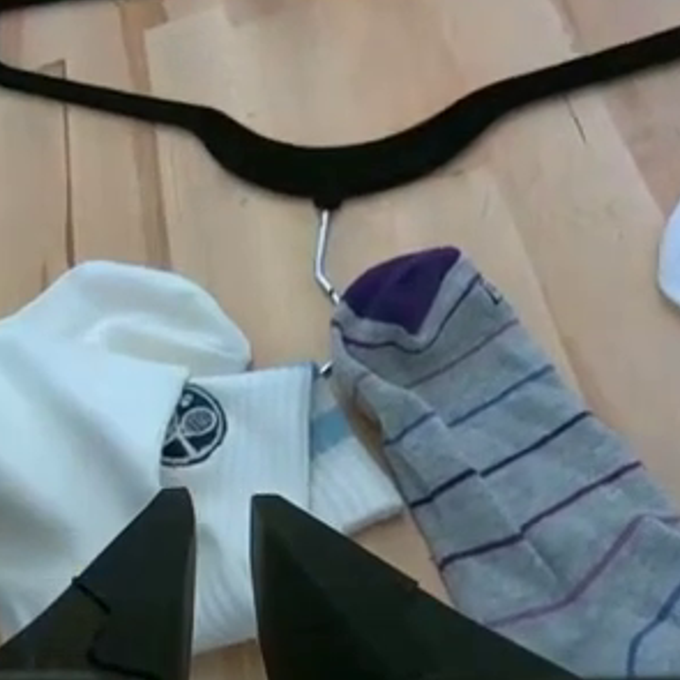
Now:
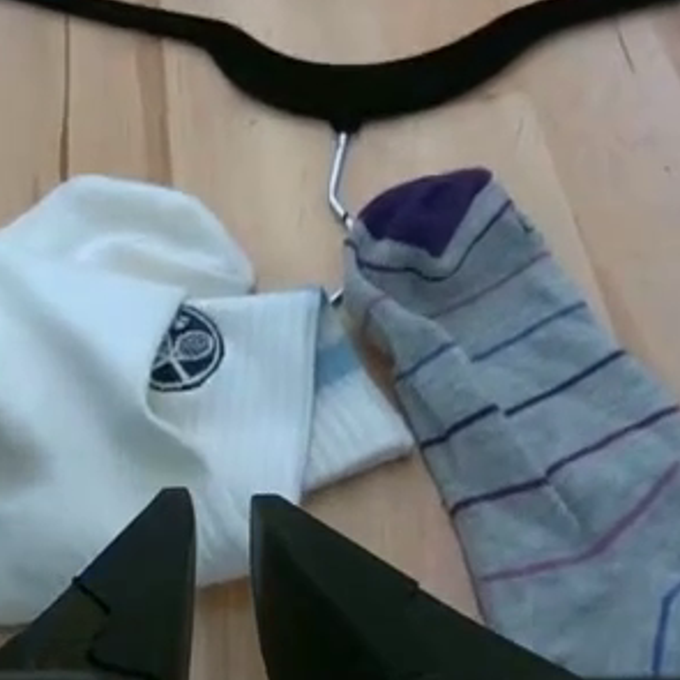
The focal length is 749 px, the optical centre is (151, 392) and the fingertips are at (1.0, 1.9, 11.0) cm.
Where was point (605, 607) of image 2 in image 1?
[580, 652]
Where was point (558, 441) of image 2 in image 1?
[534, 497]
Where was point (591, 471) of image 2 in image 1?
[562, 526]
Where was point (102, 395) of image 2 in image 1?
[117, 471]
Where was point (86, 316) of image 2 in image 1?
[98, 398]
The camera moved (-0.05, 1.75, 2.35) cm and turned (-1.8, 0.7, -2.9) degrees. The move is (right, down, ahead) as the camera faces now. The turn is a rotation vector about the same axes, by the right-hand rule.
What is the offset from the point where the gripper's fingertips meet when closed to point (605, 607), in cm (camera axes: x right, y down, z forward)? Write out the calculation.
In image 1: (580, 652)
Lens distortion: small
Without the rotation = (580, 652) rotated by (1.8, -0.7, 2.9) degrees = (551, 645)
Disparity in x = 551 - 605 = -54 px
Pixels from centre = 551 - 151 = 400 px
Depth = (focal length · move right - pixels from centre · move ahead) / disparity = (749 · (-0.05) - 400 · 2.35) / (-54) = (-37.45 - 940) / (-54) = -977.45 / (-54) = 18.1 cm
Right of the camera = (x - centre x) · depth / focal length = (605 - 151) · 18.1 / 749 = 11.0 cm
Down from the camera = (y - centre y) · depth / focal length = (607 - 392) · 18.1 / 749 = 5.2 cm
From the fingertips = (right, down, depth) - fingertips = (11.0, 5.2, 18.1) - (1.0, 1.9, 11.0) = (10.0, 3.3, 7.1) cm
If I closed now, would that point be between the fingertips? no
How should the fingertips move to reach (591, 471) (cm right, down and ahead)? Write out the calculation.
In image 1: (562, 526)
Lens distortion: small
Without the rotation = (562, 526) rotated by (1.8, -0.7, 2.9) degrees = (541, 521)
Disparity in x = 541 - 591 = -50 px
Pixels from centre = 541 - 151 = 390 px
Depth = (focal length · move right - pixels from centre · move ahead) / disparity = (749 · (-0.05) - 390 · 2.35) / (-50) = (-37.45 - 916.5) / (-50) = -953.95 / (-50) = 19.1 cm
Right of the camera = (x - centre x) · depth / focal length = (591 - 151) · 19.1 / 749 = 11.2 cm
Down from the camera = (y - centre y) · depth / focal length = (471 - 392) · 19.1 / 749 = 2.0 cm
From the fingertips = (right, down, depth) - fingertips = (11.2, 2.0, 19.1) - (1.0, 1.9, 11.0) = (10.2, 0.1, 8.1) cm
If I closed now, would that point be between the fingertips? no
